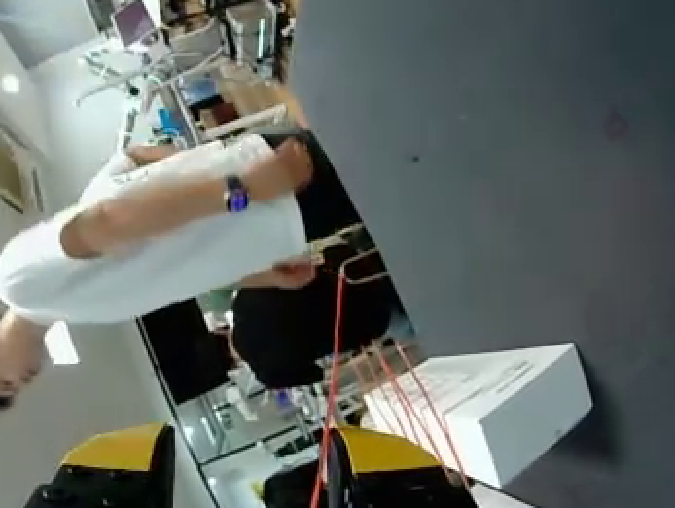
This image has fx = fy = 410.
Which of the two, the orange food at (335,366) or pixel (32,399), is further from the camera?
Not in view.
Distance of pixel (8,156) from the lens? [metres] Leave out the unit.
3.10
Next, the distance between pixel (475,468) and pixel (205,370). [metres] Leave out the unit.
2.14
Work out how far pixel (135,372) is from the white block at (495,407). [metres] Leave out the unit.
5.75
